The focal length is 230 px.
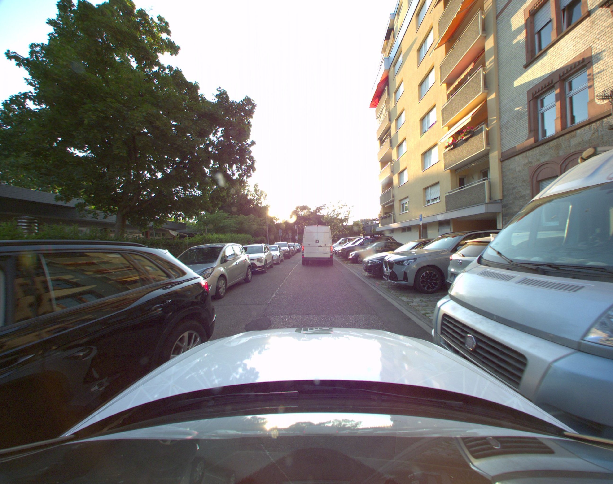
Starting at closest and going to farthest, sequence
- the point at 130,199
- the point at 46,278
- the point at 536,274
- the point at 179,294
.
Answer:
1. the point at 46,278
2. the point at 536,274
3. the point at 179,294
4. the point at 130,199

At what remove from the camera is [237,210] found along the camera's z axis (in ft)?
149

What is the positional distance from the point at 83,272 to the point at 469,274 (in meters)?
4.41

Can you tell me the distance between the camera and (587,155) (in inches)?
107

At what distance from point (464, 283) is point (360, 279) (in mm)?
6911

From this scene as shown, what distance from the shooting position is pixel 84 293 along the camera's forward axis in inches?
96.9

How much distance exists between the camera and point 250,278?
30.3ft

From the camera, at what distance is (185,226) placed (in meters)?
24.9

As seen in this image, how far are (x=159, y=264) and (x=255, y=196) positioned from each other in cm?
6685

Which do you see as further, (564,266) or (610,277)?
(564,266)

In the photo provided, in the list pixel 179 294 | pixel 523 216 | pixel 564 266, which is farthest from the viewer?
pixel 523 216

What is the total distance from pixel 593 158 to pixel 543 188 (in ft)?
1.47

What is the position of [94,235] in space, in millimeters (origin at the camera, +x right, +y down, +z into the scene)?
(-7838, -196, 8288)

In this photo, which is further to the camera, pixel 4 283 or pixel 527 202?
pixel 527 202

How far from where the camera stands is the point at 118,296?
1.84 meters

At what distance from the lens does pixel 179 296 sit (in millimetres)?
2298

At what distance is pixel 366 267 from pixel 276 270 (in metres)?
5.18

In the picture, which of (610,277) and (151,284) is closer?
(610,277)

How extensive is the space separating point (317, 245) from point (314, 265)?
1.52 m

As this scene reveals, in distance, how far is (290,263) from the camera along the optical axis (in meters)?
17.1

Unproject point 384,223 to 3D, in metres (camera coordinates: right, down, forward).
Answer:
(8.85, -2.04, 27.70)

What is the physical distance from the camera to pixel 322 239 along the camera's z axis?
14156 mm

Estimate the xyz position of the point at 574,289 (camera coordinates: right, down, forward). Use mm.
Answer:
(1723, 318, 1500)
